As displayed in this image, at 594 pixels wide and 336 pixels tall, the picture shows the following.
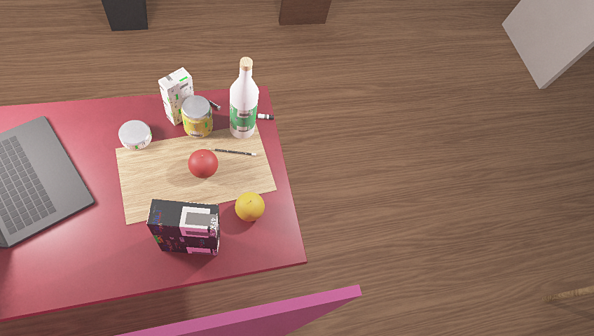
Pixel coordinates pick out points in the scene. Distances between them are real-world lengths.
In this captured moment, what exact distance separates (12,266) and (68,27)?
5.742ft

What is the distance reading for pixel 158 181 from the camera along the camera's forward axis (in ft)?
3.588

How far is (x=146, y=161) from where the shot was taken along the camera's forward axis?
1.115 m

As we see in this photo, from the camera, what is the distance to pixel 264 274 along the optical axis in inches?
70.19

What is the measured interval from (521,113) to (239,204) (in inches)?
85.45

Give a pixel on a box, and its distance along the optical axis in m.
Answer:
(176, 93), 1.067 m

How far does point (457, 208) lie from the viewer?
2.096m

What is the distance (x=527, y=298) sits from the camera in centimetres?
193.0

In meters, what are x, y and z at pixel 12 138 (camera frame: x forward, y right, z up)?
(1.071, -0.776, 0.079)

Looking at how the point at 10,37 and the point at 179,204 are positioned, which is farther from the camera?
the point at 10,37

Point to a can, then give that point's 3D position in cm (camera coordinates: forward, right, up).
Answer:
(135, 134), at (110.8, -45.5, 9.4)

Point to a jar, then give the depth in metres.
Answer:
(197, 116), 1.081 metres

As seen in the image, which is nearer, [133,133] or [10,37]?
[133,133]

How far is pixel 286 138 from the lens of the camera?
6.955 ft

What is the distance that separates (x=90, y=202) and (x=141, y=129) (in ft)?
0.792

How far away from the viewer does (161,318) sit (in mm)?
1635

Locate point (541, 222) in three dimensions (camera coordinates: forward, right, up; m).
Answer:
(2.137, 1.327, -0.299)

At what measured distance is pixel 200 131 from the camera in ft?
3.730

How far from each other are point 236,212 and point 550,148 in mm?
2173

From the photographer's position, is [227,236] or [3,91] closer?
[227,236]
